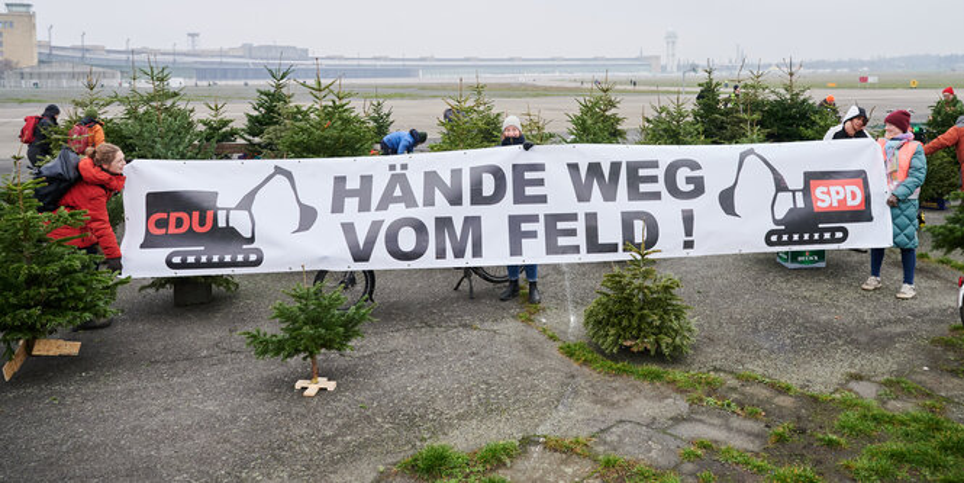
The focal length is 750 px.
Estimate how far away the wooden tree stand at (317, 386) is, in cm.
611.3
